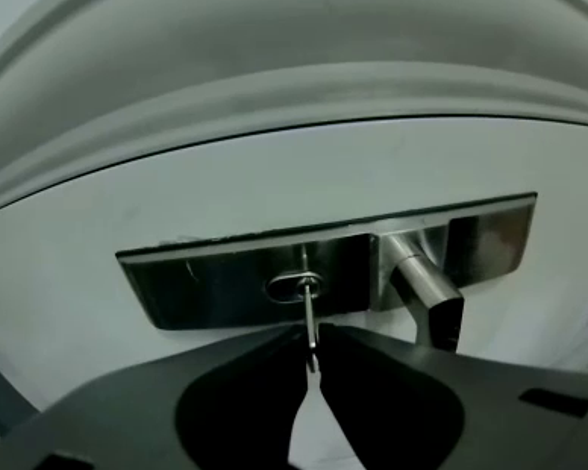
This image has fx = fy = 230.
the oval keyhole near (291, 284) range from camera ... 0.140 m
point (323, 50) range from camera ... 0.095 m
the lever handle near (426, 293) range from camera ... 0.111 m
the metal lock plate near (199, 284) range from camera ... 0.143 m
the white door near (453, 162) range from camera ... 0.123 m
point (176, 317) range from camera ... 0.157 m
